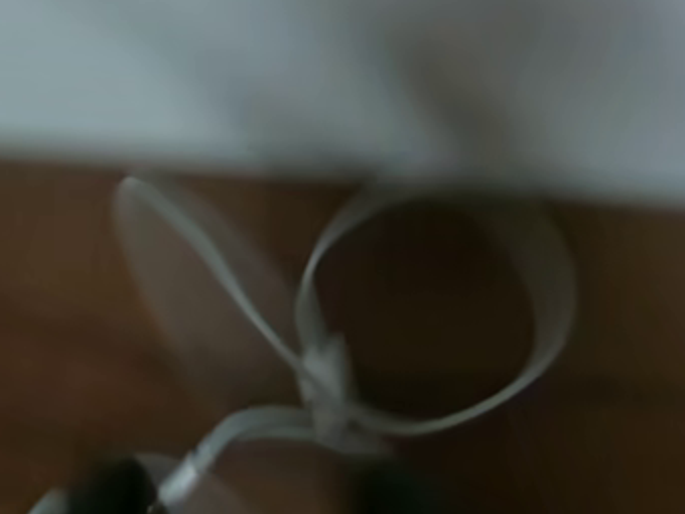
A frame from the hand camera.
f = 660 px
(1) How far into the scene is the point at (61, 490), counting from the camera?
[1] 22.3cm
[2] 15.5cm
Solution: [1]
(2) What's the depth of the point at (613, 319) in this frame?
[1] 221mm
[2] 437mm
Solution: [1]
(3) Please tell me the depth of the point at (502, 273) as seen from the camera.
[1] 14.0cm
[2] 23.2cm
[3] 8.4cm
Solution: [2]
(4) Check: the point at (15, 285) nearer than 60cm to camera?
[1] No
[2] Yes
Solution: [2]
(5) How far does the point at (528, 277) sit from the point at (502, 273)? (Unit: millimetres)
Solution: 8mm
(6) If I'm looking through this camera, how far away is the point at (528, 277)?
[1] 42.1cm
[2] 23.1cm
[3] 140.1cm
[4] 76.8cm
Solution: [2]
